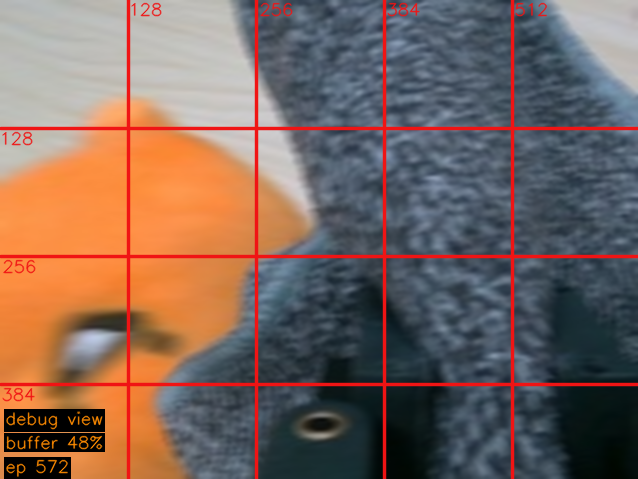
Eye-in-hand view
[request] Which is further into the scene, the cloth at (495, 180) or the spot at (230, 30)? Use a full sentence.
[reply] Of the pair the cloth at (495, 180) and the spot at (230, 30), the one farther out is the spot at (230, 30).
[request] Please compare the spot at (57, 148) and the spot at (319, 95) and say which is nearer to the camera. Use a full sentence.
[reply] Between the spot at (57, 148) and the spot at (319, 95), the one that comes first in depth is the spot at (319, 95).
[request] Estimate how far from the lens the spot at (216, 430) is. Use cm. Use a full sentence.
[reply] From the viewpoint of this photo, the spot at (216, 430) is 9.1cm away.
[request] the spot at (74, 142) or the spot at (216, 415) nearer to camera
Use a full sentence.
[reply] Out of the spot at (74, 142) and the spot at (216, 415), closest to the camera is the spot at (216, 415).
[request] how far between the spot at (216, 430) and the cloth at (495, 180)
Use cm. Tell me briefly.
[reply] Straight-line distance, the spot at (216, 430) to the cloth at (495, 180): 5.2cm.
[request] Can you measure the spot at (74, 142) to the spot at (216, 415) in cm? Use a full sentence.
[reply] The straight-line distance between the spot at (74, 142) and the spot at (216, 415) is 32.6cm.
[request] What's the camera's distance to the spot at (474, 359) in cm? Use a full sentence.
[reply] From where the picture was taken, the spot at (474, 359) is about 7.4cm away.
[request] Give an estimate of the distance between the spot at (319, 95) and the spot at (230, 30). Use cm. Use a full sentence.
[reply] A string stretched from the spot at (319, 95) to the spot at (230, 30) would measure 35.3cm.
